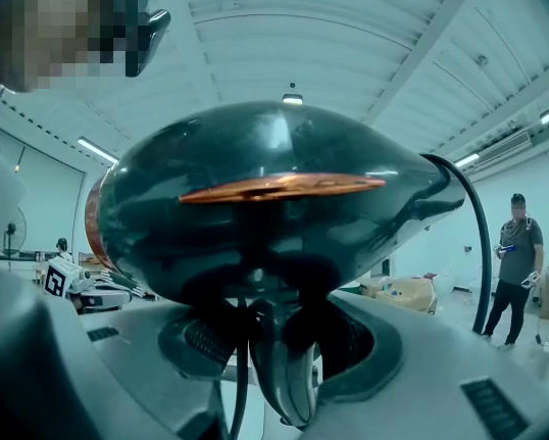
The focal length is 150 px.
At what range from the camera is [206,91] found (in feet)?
4.01

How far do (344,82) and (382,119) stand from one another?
649 mm

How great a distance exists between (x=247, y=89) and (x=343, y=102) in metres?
1.10

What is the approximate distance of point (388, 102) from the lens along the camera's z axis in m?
1.13

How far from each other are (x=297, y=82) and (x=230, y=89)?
0.72m

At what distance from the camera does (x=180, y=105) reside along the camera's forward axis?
148.9cm

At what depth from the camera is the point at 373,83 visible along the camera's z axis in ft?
3.55

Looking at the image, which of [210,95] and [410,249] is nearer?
[210,95]

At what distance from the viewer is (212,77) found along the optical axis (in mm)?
1162

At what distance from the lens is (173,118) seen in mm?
1703

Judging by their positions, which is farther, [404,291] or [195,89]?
[404,291]

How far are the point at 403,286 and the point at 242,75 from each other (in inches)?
141.70

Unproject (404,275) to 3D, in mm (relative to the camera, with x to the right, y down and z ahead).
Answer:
(3261, 1424, 3070)

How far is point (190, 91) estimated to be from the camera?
129.8 cm

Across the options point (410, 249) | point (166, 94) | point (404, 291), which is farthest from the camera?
point (410, 249)

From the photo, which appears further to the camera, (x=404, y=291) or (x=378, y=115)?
(x=404, y=291)

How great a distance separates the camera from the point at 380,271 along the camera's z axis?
343.2 centimetres

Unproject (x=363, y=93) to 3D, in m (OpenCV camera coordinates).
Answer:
(0.972, -1.391, 1.245)

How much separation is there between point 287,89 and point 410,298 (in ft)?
10.48

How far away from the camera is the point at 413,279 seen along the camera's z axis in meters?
1.92

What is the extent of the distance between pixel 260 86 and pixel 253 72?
175mm

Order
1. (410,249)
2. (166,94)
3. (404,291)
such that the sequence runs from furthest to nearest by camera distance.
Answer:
1. (410,249)
2. (404,291)
3. (166,94)

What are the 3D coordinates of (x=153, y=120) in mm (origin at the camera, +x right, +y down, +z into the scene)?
(-1766, -1410, 1670)
